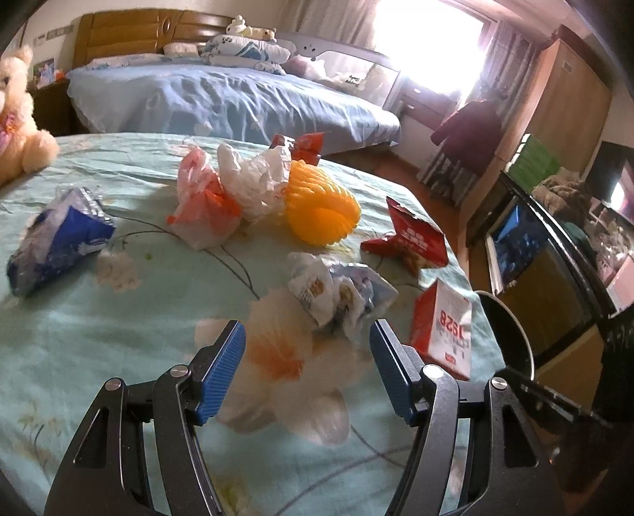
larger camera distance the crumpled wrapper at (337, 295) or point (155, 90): point (155, 90)
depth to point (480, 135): 1.454 m
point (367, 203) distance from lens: 0.313 m
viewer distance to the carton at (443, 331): 0.155 m
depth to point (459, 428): 0.127 m
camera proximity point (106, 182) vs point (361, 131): point (106, 182)
